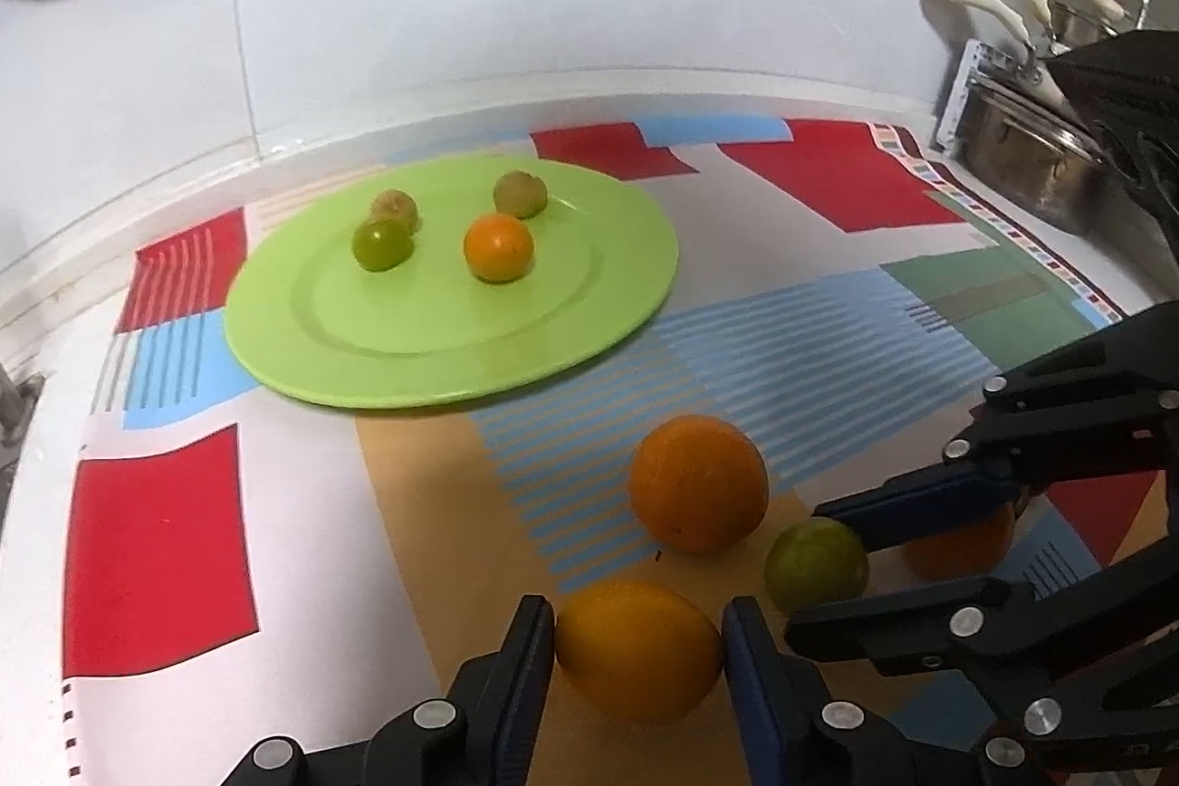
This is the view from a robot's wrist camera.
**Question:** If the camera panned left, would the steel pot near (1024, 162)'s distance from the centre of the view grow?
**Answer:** yes

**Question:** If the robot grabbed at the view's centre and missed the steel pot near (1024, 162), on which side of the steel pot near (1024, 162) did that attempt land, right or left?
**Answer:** left

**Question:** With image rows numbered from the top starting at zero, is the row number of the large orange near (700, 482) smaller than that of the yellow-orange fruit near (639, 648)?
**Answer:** yes

